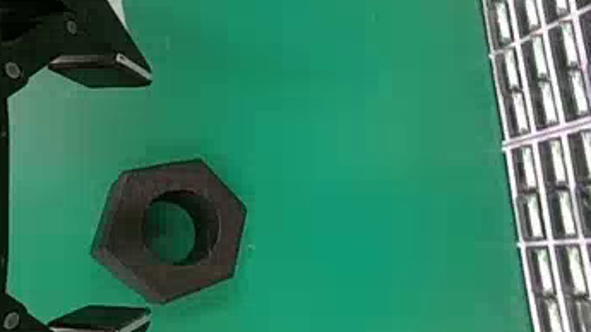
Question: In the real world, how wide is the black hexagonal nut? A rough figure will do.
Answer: 84 millimetres

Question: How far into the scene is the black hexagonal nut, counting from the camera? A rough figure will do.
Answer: 243 millimetres

